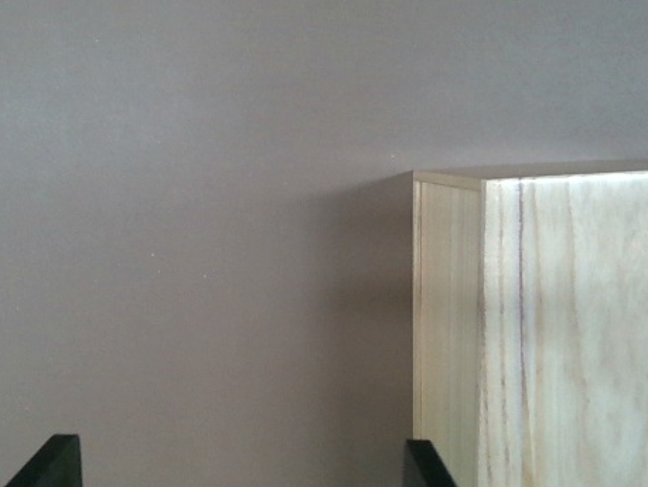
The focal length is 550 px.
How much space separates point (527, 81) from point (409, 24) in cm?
15.0

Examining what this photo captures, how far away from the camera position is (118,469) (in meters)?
0.66

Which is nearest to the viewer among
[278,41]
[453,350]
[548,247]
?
[548,247]

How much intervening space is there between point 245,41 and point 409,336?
1.292 feet

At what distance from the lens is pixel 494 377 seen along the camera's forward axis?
1.544 ft

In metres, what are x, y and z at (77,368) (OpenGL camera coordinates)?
(-0.300, -0.152, -0.638)

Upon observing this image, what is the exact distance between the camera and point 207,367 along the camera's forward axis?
0.66m

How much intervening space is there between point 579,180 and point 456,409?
23.7 cm

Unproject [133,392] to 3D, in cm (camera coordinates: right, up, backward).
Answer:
(-23.4, -18.4, -65.1)

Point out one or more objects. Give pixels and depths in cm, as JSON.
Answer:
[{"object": "box", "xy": [585, 343], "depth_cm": 47.5}]

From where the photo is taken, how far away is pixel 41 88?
58.4cm

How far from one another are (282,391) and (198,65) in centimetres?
39.6

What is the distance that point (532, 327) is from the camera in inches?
18.40

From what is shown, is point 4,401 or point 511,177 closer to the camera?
point 511,177

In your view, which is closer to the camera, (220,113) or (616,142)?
(220,113)

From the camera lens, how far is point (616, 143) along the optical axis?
676mm

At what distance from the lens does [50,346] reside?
24.79 inches

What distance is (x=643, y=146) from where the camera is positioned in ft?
2.23
